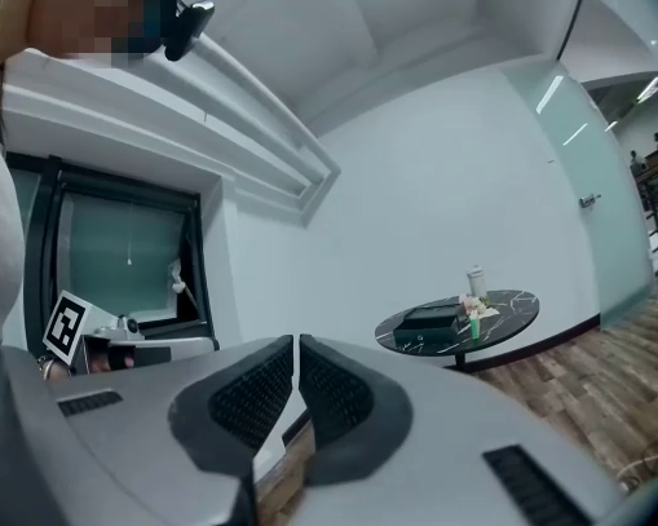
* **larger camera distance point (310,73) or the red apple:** No red apple in view.
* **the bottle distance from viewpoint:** 0.92 meters.
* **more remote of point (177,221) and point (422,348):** Point (177,221).
